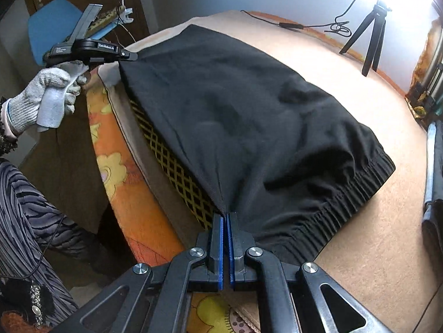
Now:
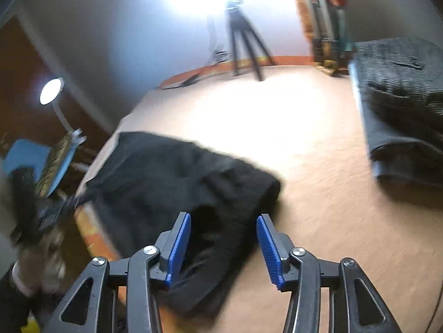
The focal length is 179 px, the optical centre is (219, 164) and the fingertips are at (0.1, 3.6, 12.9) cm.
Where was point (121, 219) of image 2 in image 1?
[169, 107]
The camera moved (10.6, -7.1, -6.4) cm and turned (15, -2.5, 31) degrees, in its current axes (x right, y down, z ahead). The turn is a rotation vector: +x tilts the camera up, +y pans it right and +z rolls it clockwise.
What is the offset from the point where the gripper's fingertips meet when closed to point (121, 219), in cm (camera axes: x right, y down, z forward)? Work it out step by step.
Match in image 1: (169, 107)
Lens distortion: too large to triangulate
Estimated depth ≈ 26.5 cm
Right of the camera ≈ -16.9 cm
Down from the camera ≈ 9.5 cm
From the fingertips = (right, down, depth) − fingertips = (-16.9, 9.5, 26.5) − (0.1, 3.6, 12.9) = (-17.0, 5.9, 13.6) cm
Would closing now pinch that exact spot? no
